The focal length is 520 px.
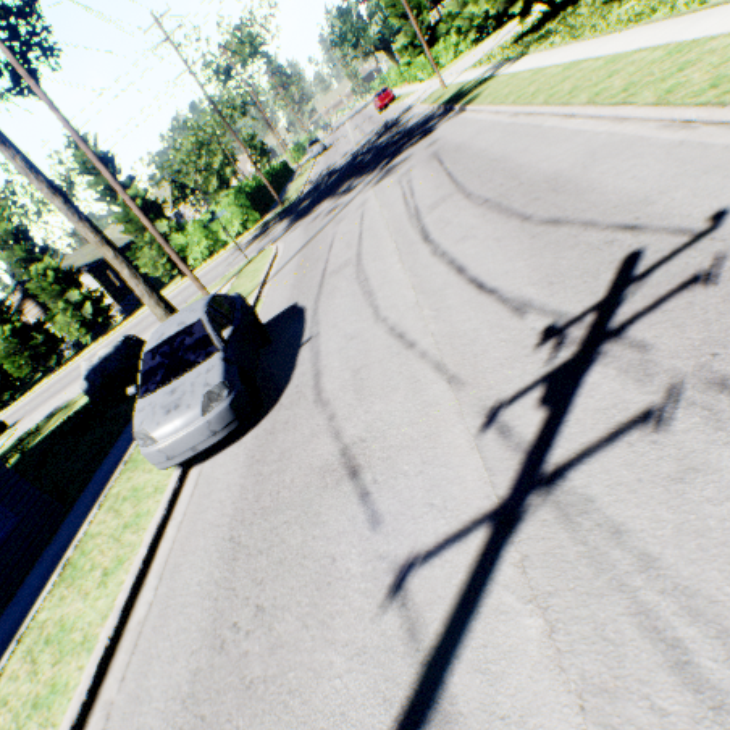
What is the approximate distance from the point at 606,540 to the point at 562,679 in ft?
2.93

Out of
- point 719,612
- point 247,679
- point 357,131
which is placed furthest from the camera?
point 357,131

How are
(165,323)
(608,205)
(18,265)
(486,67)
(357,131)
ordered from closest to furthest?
(608,205)
(165,323)
(486,67)
(18,265)
(357,131)

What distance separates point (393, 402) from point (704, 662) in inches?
158

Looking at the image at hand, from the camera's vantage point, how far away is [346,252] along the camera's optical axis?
13.7 metres

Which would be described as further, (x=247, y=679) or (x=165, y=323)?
(x=165, y=323)

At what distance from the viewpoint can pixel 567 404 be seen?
4340 millimetres

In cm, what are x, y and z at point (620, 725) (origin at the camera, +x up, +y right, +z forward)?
(-170, 121, 231)

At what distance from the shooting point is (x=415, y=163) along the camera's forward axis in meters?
18.2

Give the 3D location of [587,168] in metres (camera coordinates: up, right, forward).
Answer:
(3.01, 3.45, 8.55)

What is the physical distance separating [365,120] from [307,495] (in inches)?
2416

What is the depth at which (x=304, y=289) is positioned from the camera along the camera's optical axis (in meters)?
13.2

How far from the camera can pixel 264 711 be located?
3.48 metres

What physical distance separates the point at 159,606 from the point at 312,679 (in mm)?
2711

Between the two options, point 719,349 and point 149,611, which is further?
point 149,611

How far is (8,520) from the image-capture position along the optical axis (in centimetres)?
1195

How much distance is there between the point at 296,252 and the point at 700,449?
53.6 feet

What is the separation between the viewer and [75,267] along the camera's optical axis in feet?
135

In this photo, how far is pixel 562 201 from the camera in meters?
8.04

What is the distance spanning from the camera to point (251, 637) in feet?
13.7

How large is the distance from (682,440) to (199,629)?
437 cm

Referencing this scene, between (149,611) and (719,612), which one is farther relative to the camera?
(149,611)

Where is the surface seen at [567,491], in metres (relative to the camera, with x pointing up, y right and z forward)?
(-0.90, 1.42, 3.59)
